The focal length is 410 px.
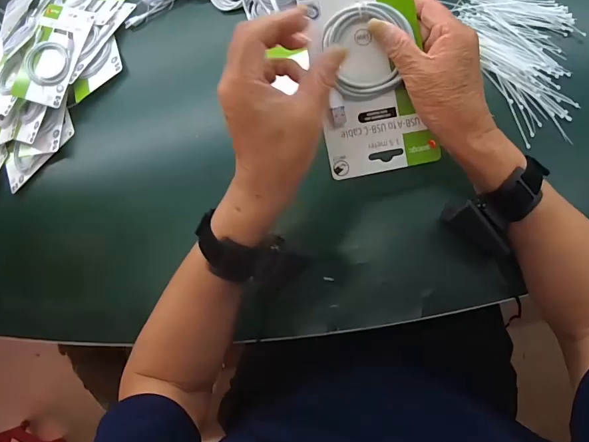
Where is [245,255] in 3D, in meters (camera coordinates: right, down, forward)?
(-0.040, 0.029, 0.339)

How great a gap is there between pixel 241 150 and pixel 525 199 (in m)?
0.233

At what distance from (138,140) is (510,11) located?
0.543 meters

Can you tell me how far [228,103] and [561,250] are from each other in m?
0.293

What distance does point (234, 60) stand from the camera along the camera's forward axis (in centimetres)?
27.5

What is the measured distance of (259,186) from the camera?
313mm

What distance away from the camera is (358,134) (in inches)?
13.70

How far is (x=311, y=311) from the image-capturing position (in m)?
0.440

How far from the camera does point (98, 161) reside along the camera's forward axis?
58.6cm

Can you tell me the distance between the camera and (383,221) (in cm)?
44.2

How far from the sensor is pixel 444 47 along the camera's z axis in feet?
0.956

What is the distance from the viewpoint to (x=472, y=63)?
0.288 m

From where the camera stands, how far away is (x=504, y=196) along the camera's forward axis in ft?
1.028

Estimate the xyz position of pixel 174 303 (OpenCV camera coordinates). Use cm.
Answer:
(-10.5, 7.4, 34.8)

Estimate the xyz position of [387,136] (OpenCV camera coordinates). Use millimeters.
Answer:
(81, -72, 347)

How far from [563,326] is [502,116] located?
23.3cm
